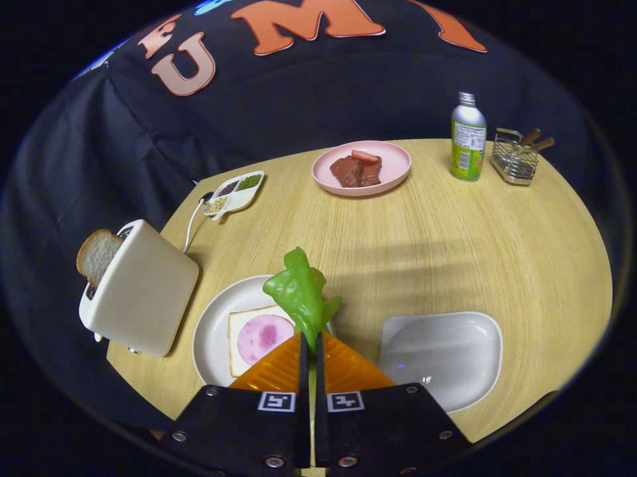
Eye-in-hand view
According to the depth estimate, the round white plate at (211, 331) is 10 inches from the camera.
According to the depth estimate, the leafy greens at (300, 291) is 6 inches from the camera.
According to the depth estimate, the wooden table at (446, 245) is 10 inches from the camera.
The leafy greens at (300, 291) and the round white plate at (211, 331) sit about 8 inches from each other.
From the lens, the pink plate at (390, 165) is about 16 inches away.
